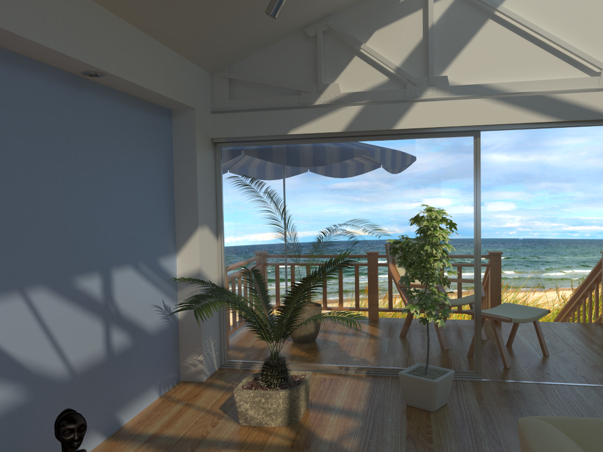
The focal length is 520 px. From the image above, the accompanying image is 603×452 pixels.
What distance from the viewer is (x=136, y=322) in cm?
361

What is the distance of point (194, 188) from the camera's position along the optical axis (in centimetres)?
416

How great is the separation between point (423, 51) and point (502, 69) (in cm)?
62

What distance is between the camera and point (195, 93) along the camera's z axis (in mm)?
4147

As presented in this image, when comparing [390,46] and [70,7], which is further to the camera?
[390,46]

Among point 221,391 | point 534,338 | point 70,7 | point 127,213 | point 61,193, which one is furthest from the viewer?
point 534,338

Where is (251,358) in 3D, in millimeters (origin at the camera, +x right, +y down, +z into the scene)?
(-442, 1162, 4589)

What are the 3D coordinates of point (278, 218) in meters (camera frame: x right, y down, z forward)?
(-0.20, -0.06, 4.47)

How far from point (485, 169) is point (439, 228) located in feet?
24.8

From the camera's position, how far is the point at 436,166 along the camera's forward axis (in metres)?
4.18

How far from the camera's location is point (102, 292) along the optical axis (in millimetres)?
3215

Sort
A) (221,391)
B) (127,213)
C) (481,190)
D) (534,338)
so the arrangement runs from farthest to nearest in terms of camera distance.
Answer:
(481,190)
(534,338)
(221,391)
(127,213)

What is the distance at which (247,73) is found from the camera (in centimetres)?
444

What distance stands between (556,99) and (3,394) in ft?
13.0

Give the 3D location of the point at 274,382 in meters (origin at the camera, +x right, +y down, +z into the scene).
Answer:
(-0.18, 1.03, 3.44)

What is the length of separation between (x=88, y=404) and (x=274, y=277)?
1.86 metres

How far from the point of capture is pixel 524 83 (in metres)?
3.95

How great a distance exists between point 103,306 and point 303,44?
260cm

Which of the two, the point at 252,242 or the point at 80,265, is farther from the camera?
the point at 252,242

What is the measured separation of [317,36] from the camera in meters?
4.24

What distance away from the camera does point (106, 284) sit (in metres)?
3.26

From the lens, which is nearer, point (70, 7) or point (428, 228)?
point (70, 7)

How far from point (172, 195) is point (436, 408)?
99.4 inches
